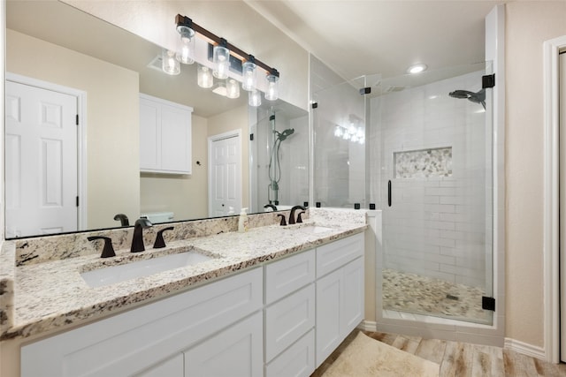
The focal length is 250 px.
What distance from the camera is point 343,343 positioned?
72.2 inches

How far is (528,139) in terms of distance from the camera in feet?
5.57

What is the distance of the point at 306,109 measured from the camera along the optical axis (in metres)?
2.40

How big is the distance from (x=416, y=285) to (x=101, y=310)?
2.81 meters

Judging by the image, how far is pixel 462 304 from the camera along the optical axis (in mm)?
2145

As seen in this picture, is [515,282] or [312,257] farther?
[515,282]

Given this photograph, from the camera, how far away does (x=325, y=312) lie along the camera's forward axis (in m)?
1.50

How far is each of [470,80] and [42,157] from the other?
2954mm

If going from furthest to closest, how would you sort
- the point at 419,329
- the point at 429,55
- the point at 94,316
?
the point at 429,55 > the point at 419,329 > the point at 94,316

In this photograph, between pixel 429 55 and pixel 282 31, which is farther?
pixel 429 55

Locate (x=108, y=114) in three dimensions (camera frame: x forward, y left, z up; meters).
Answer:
(1.17, 0.83, 0.35)

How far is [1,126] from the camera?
86cm

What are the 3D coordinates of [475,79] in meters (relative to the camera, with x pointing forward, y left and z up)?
(2.07, -1.61, 0.92)

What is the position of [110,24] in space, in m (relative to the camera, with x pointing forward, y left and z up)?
(1.17, 0.81, 0.78)

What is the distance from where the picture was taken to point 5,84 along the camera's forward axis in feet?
3.01

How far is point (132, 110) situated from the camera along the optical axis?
125 centimetres

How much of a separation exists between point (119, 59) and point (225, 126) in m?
0.65

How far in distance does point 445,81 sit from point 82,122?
112 inches

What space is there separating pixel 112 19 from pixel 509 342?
123 inches

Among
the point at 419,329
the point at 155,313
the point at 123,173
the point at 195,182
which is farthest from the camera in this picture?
the point at 419,329

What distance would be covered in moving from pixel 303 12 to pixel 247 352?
2.30m

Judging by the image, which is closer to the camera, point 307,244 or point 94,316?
point 94,316

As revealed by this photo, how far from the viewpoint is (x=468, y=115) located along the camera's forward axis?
2369 millimetres
